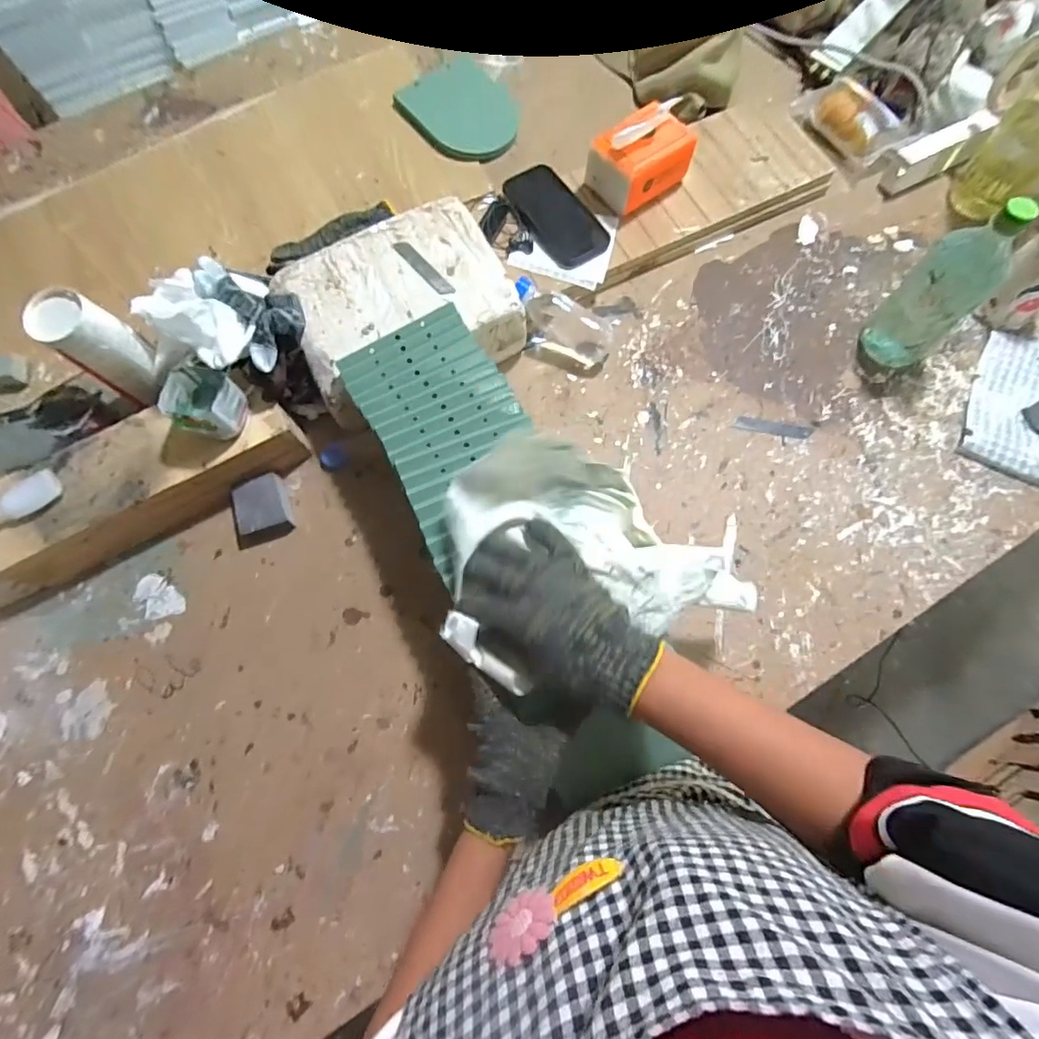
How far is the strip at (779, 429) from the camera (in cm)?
65.2
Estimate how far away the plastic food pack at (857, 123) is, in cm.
78.9
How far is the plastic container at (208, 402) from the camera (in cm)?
55.3
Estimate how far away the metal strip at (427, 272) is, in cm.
60.8
